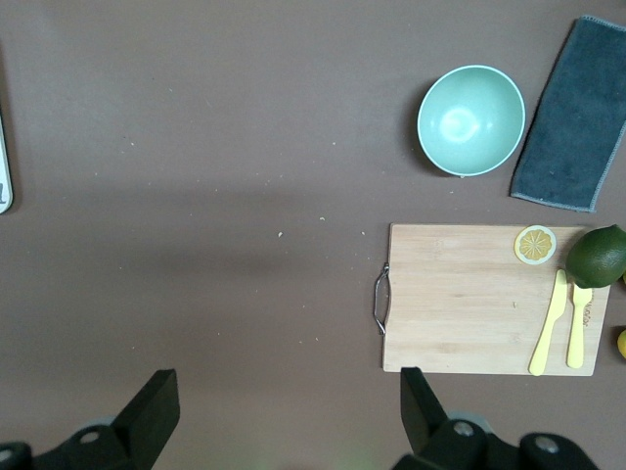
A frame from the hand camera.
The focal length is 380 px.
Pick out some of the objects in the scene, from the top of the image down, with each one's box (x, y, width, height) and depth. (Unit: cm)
1. dark blue cloth: [511, 16, 115, 196], 51.6 cm
2. turquoise bowl: [417, 65, 108, 111], 50.9 cm
3. wooden cutting board: [383, 224, 226, 152], 56.7 cm
4. yellow lemon: [514, 225, 43, 40], 54.2 cm
5. yellow knife: [528, 269, 39, 107], 56.1 cm
6. yellow fork: [566, 284, 27, 84], 55.6 cm

